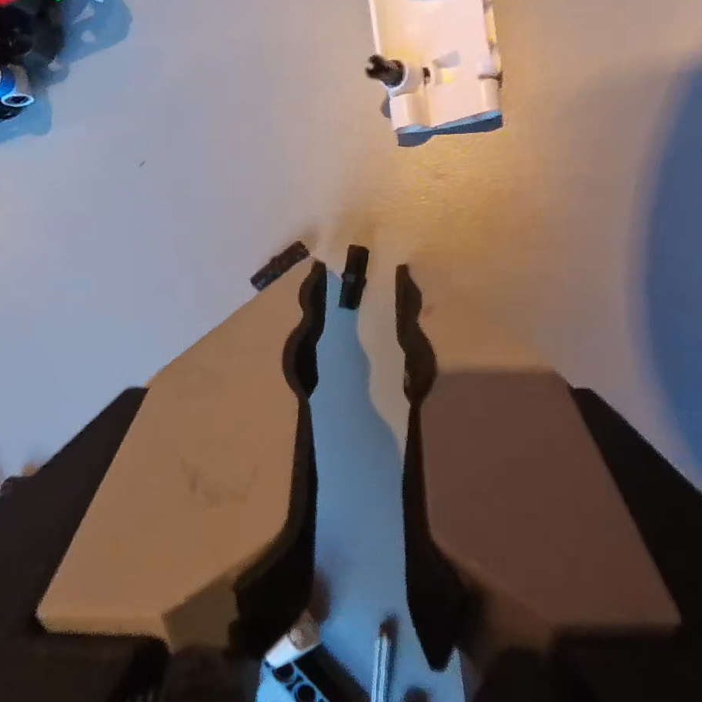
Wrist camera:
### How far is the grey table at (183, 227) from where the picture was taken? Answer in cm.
around 16.4 cm

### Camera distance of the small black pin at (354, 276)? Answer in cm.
around 15.3 cm

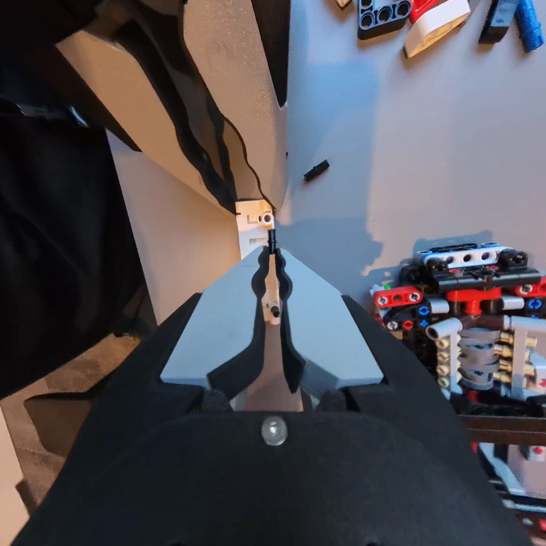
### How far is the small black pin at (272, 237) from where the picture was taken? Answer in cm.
around 14.8 cm

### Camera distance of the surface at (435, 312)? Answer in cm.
around 12.4 cm

